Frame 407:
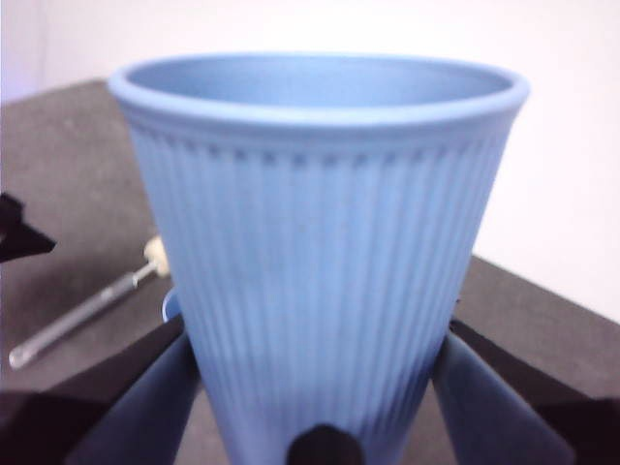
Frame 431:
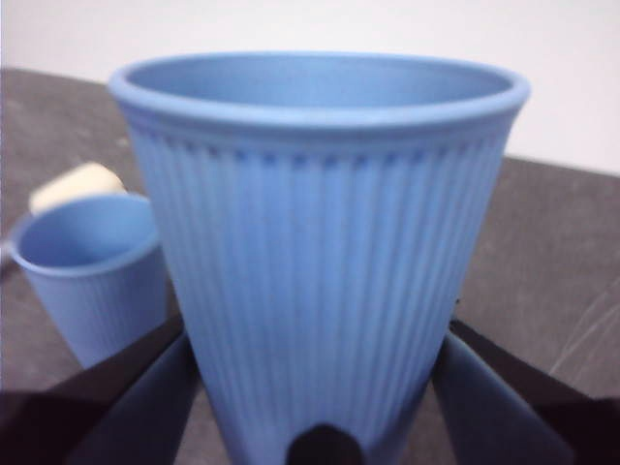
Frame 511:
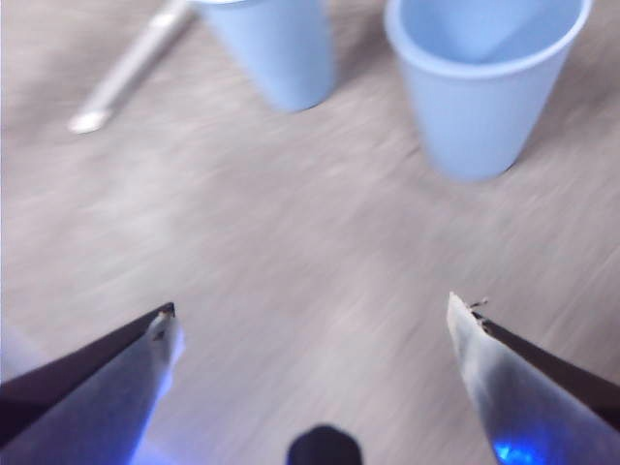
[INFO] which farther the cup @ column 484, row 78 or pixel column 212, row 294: pixel column 212, row 294
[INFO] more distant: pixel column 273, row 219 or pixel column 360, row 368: pixel column 273, row 219
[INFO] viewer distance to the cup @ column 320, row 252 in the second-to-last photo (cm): 6.4
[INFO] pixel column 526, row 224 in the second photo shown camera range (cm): 49.3
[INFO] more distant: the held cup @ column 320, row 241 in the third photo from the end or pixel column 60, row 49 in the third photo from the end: pixel column 60, row 49 in the third photo from the end
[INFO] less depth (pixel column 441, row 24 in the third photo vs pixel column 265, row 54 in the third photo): pixel column 441, row 24 in the third photo
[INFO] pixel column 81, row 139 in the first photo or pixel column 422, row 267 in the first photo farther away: pixel column 81, row 139 in the first photo
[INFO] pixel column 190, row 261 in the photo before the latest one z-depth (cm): 7.3
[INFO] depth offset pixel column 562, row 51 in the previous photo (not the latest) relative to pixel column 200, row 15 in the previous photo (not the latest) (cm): -11.3
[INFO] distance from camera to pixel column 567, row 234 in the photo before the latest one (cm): 48.1
